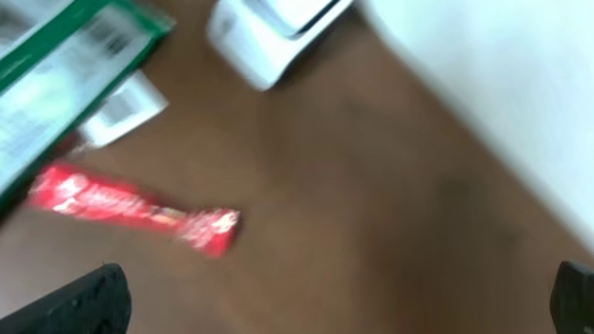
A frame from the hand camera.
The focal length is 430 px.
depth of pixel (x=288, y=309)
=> approximately 38.4 centimetres
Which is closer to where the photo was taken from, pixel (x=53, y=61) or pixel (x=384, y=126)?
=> pixel (x=53, y=61)
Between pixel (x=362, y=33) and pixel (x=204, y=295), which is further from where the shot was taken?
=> pixel (x=362, y=33)
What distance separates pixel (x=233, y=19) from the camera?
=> approximately 39.8 centimetres
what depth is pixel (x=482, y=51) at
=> approximately 42.6 centimetres
